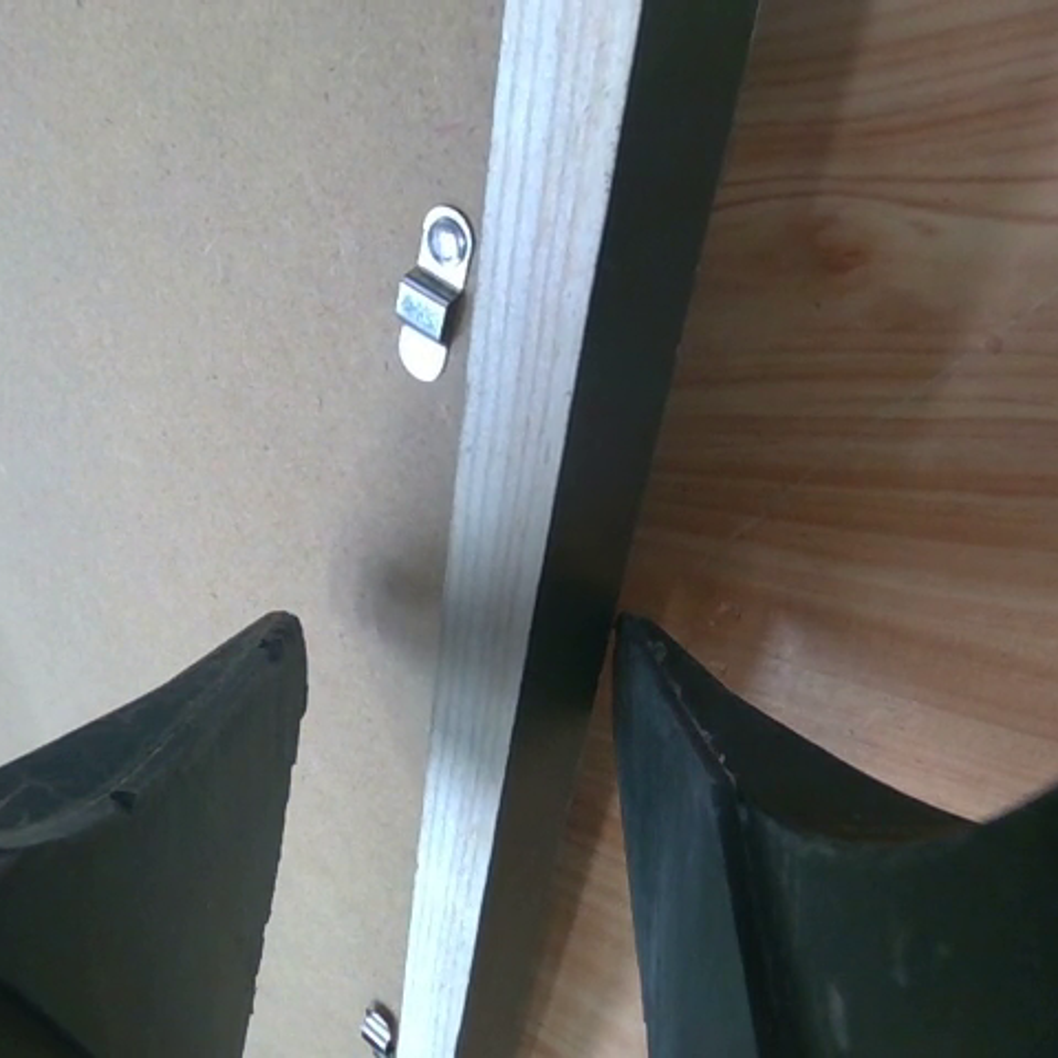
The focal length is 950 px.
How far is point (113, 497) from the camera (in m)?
0.220
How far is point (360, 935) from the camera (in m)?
0.216
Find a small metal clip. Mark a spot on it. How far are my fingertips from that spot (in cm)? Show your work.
Where the fingertips would meet: at (446, 638), depth ≈ 14.9 cm
Small metal clip: at (433, 285), depth ≈ 13.1 cm
Forward = object depth - fingertip depth = 13.1 - 14.9 = -1.8 cm
Right of the fingertips ≈ -0.1 cm
Down from the fingertips ≈ -5.1 cm
Distance = √(forward² + right² + down²) = √((-1.8)² + (-0.1)² + (-5.1)²) = 5.4 cm
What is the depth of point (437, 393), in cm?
13.9
